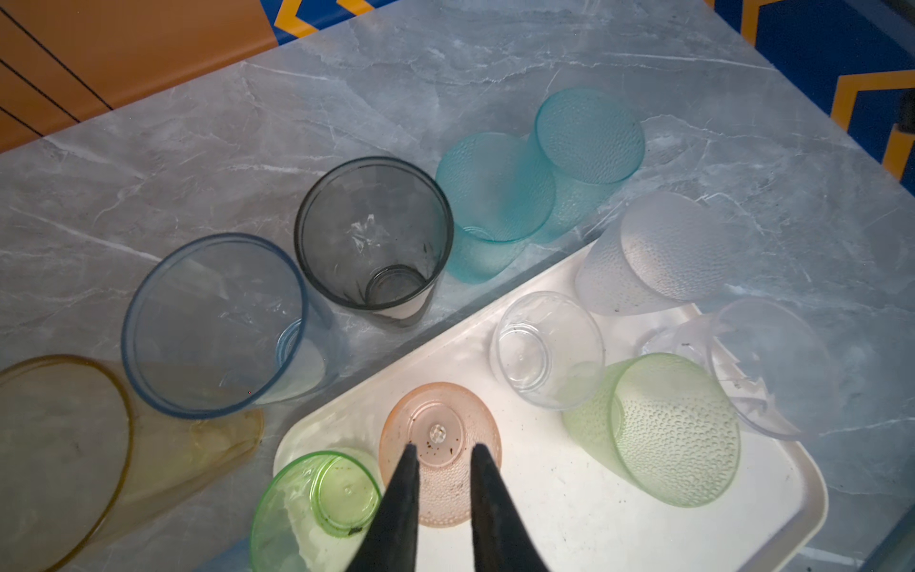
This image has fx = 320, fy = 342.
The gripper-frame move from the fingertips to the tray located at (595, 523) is 121 mm right, 187 mm down and 84 mm forward.
